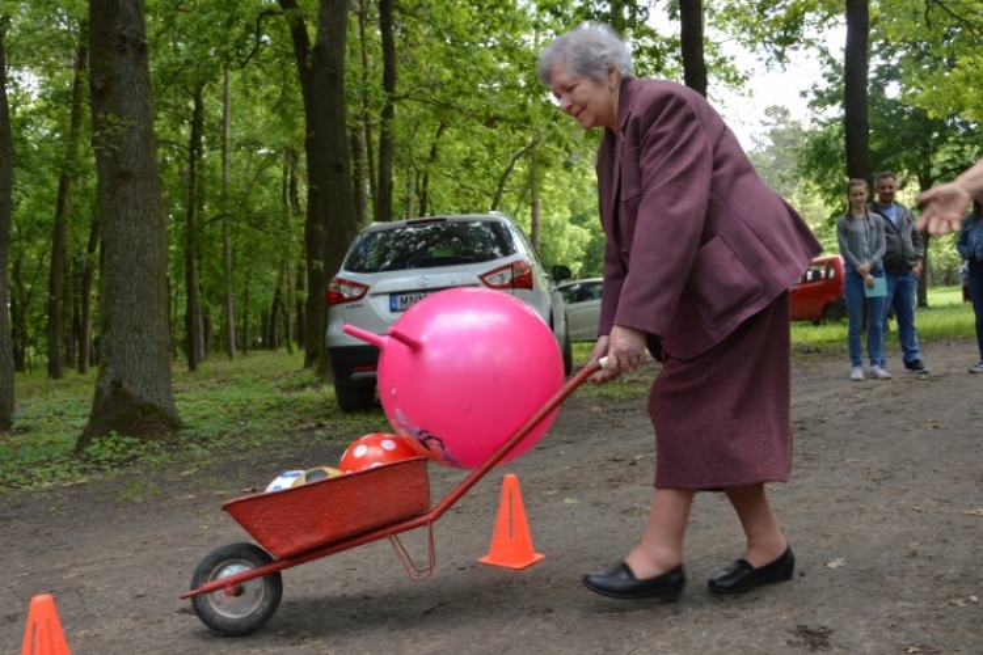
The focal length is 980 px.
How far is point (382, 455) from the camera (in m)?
3.809
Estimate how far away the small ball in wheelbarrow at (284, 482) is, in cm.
369.7
